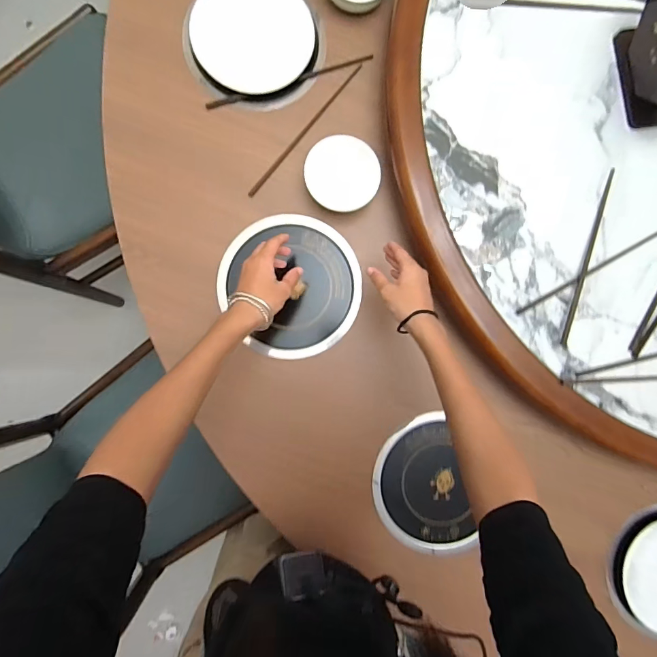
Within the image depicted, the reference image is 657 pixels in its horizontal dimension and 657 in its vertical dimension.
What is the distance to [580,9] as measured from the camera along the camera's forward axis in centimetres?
55.4

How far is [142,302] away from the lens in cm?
63.9

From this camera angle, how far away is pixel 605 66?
1.863 ft

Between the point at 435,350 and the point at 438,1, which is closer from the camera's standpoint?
the point at 435,350

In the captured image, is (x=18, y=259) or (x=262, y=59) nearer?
(x=262, y=59)

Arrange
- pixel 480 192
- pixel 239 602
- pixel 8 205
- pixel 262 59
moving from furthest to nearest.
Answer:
pixel 8 205, pixel 262 59, pixel 480 192, pixel 239 602

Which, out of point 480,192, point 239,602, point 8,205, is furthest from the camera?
point 8,205

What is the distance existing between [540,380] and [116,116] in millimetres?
763

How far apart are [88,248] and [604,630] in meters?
1.152

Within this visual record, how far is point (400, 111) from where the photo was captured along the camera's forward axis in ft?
1.853

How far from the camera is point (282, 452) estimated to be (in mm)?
651

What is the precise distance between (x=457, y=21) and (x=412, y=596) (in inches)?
35.88

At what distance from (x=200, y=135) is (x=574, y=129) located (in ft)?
1.926

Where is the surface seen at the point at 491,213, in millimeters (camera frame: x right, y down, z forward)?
(243, -170, 563)

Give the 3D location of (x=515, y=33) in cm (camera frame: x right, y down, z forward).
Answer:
(28.5, -44.8, 57.1)

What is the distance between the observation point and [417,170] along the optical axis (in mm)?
567

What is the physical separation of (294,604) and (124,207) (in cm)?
58.7

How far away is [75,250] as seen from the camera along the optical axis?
991 millimetres

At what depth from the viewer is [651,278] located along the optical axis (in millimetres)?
566

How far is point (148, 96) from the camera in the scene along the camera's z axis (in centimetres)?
63.1

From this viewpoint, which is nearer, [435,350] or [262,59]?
[435,350]

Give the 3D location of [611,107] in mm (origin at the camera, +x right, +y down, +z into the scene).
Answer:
(436, -338, 570)

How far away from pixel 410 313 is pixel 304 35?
487 millimetres
